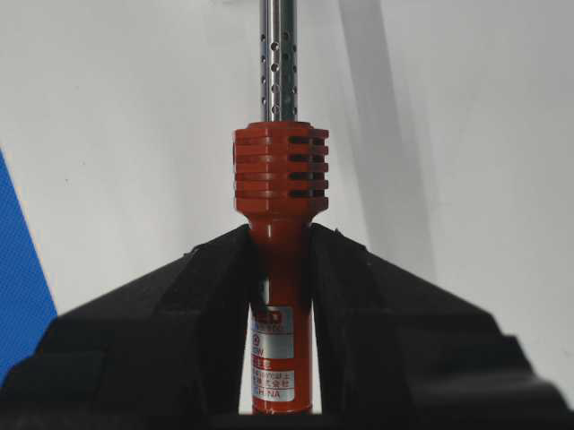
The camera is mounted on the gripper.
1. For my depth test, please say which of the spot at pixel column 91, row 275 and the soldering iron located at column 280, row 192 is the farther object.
The spot at pixel column 91, row 275.
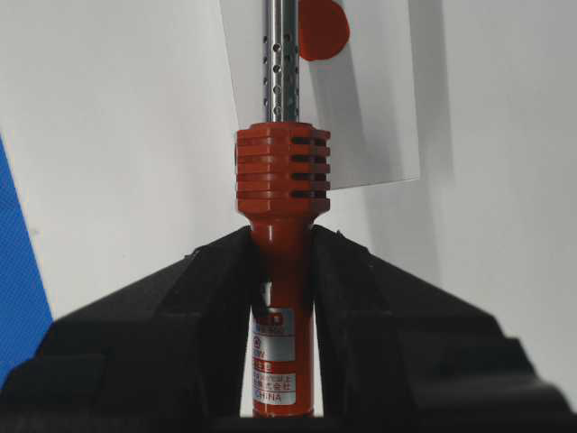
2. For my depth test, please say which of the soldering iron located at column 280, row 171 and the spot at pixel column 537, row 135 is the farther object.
The spot at pixel column 537, row 135.
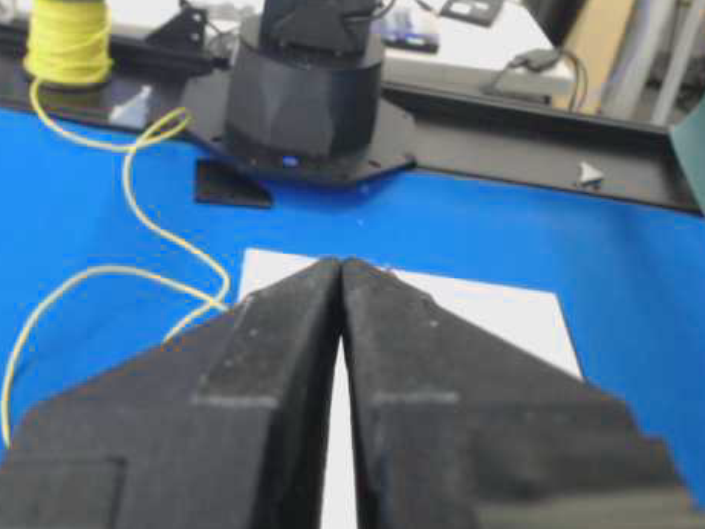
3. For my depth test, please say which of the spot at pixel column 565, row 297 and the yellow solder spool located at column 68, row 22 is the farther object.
The yellow solder spool located at column 68, row 22.
